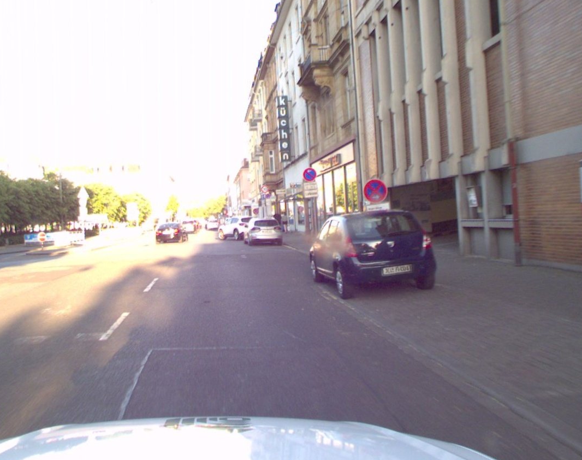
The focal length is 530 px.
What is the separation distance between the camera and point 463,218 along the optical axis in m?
14.6

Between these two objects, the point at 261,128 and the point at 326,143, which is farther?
the point at 261,128

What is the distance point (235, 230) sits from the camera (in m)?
36.8

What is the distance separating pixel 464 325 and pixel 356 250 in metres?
2.77

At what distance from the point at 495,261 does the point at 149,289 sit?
7.81 metres

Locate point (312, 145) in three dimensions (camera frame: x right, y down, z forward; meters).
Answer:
(1.02, -5.09, 32.78)

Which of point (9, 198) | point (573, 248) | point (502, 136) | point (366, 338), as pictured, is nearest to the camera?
point (366, 338)

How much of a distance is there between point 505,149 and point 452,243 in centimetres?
674

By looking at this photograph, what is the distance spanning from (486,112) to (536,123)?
2122 mm

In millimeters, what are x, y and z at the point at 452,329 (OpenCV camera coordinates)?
(1926, 1217, 7103)

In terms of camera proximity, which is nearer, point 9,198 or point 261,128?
point 9,198

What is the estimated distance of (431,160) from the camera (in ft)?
51.8

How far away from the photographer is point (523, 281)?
10.0 meters

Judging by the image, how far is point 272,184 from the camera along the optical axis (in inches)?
1949

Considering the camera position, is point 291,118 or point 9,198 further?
point 9,198

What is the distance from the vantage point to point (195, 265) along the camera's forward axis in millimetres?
16622

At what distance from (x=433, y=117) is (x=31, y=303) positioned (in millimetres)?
11756

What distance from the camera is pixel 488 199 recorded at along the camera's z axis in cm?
1327

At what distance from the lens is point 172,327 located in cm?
729

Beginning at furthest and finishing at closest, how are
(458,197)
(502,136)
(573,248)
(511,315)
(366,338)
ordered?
(458,197)
(502,136)
(573,248)
(511,315)
(366,338)

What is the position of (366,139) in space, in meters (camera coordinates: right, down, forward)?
(2.82, -3.61, 22.09)

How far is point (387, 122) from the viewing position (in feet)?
64.4

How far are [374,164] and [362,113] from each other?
2.46 metres
